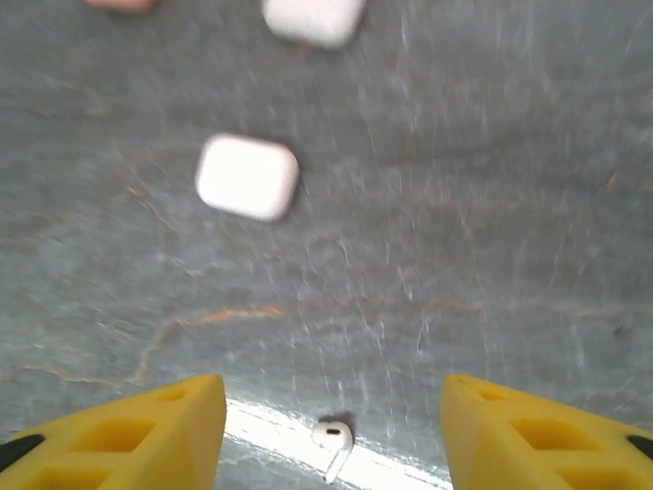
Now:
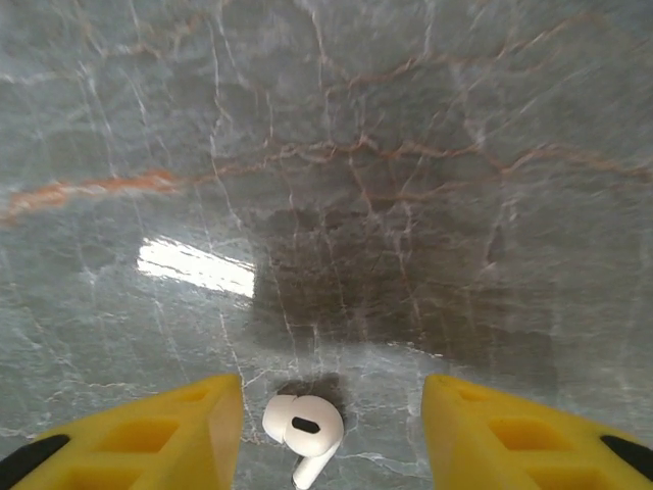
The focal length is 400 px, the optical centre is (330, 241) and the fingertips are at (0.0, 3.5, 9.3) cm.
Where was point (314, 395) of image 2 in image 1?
[338, 421]
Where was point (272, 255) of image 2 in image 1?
[321, 345]
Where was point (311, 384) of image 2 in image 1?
[336, 417]
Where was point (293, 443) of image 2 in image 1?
[326, 442]
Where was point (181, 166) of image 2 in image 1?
[284, 304]
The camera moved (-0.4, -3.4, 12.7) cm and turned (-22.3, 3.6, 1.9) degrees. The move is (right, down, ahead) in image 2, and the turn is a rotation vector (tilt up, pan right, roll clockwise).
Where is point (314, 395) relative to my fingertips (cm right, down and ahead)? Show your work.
In image 1: (338, 421)
Lens distortion: small
Without the rotation = (338, 421) rotated by (22.3, -3.6, -1.9) degrees = (316, 255)
Disparity in y = 255 − 395 = -140 px
Pixels from centre = 255 − 241 = 14 px
Depth = (focal length × move down − pixels from centre × move ahead) / disparity = (400 × (-3.4) − 14 × 12.7) / (-140) = (-1360 − 177.8) / (-140) = -1537.8 / (-140) = 11.0 cm
Right of the camera = (x − centre x) × depth / focal length = (314 − 330) × 11.0 / 400 = -0.4 cm
Down from the camera = (y − centre y) × depth / focal length = (395 − 241) × 11.0 / 400 = 4.2 cm
From the fingertips = (right, down, depth) − fingertips = (-0.4, 4.2, 11.0) − (0.0, 3.5, 9.3) = (-0.4, 0.7, 1.7) cm
Between the fingers? maybe
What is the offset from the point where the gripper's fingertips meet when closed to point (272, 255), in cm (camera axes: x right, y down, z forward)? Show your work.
In image 1: (321, 345)
Lens distortion: small
Without the rotation = (321, 345) rotated by (22.3, -3.6, -1.9) degrees = (297, 187)
Disparity in y = 187 − 255 = -68 px
Pixels from centre = 187 − 241 = -54 px
Depth = (focal length × move down − pixels from centre × move ahead) / disparity = (400 × (-3.4) − (-54) × 12.7) / (-68) = (-1360 − (-685.8)) / (-68) = -674.2 / (-68) = 9.9 cm
Right of the camera = (x − centre x) × depth / focal length = (272 − 330) × 9.9 / 400 = -1.4 cm
Down from the camera = (y − centre y) × depth / focal length = (255 − 241) × 9.9 / 400 = 0.3 cm
From the fingertips = (right, down, depth) − fingertips = (-1.4, 0.3, 9.9) − (0.0, 3.5, 9.3) = (-1.4, -3.2, 0.6) cm
Between the fingers? no
